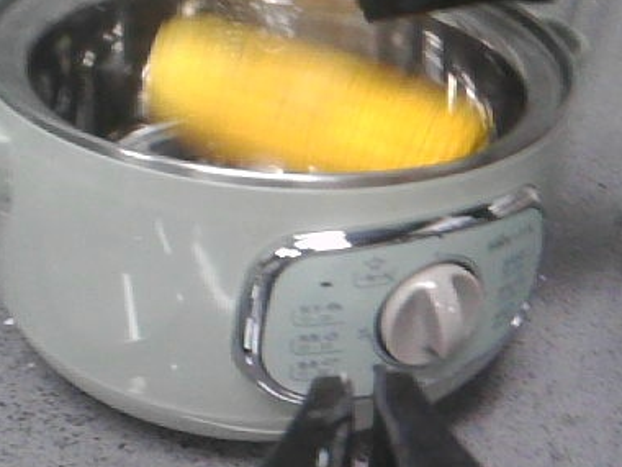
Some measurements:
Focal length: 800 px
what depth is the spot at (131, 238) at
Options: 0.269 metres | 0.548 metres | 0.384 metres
0.269 metres
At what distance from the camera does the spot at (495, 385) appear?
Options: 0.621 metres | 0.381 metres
0.381 metres
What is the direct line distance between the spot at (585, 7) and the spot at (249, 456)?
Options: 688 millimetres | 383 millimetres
688 millimetres
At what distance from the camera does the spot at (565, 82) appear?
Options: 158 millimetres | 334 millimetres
334 millimetres
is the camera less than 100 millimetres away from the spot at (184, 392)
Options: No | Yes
No
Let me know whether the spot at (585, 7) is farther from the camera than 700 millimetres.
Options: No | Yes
Yes
